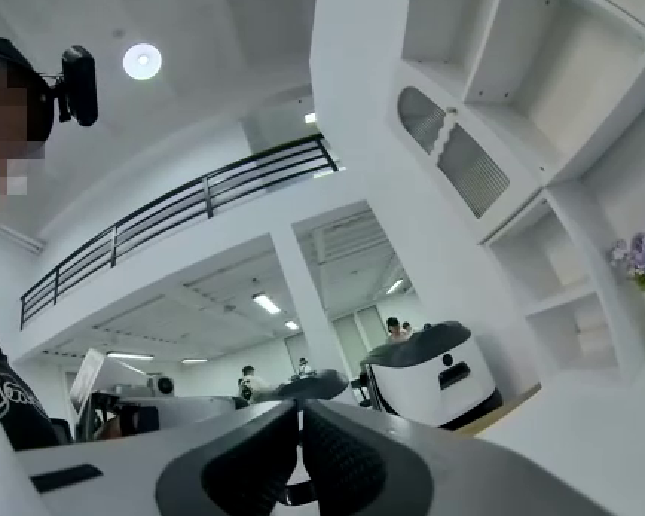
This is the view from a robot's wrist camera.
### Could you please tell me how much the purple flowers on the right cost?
Sorry, I can't tell their price from a photo.

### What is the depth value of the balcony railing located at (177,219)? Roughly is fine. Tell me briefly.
Somewhere near 2.6 m.

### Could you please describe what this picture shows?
It shows a tilted, low view of a bright white indoor space with an upper level, shelving, several grey and white machines and a few people in the background, with dark gripper jaws at the bottom edge.

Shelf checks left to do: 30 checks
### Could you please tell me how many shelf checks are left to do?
30 checks

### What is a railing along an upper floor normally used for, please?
It is used to keep people from falling over the edge.

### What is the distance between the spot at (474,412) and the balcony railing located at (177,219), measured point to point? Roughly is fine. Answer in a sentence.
It's about 3.5 m.

